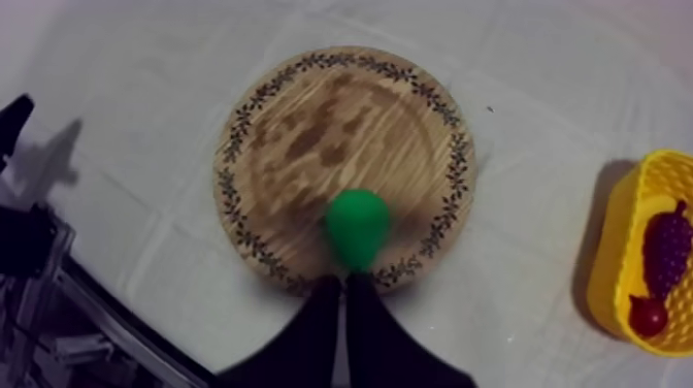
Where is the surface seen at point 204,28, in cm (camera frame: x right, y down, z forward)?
(-22.0, -24.0, 51.1)

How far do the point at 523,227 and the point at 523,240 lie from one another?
16 millimetres

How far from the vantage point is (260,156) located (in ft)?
1.515

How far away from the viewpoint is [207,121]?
0.480 meters

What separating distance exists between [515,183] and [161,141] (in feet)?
1.465

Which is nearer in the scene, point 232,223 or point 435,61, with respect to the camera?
point 232,223

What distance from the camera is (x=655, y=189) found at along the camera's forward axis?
16.05 inches

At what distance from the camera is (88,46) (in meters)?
0.524

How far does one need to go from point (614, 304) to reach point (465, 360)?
6.83 inches

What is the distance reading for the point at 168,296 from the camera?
1.443 feet

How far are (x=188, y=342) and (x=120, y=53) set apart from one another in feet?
1.438

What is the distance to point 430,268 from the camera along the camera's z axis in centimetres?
41.5

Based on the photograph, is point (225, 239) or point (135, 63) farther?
point (135, 63)

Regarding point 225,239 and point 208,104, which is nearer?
point 225,239

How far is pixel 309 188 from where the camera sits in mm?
452

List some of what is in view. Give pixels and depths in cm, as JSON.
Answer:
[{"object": "small red fruit", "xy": [649, 316], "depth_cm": 37.2}]

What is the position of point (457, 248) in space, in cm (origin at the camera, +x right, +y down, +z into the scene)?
(11.0, 5.8, 43.3)

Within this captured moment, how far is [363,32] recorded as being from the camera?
0.493 meters
